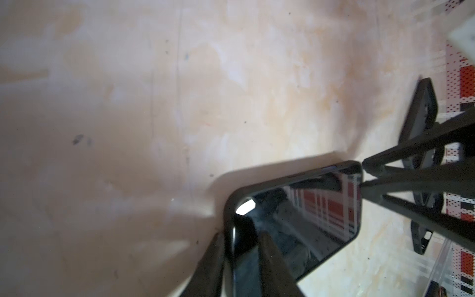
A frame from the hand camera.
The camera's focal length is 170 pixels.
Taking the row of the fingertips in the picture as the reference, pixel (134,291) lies below it.
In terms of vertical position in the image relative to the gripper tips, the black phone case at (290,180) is further up.
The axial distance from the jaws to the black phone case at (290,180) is 3.0cm.
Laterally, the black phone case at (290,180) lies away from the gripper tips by 3.5cm to the right.
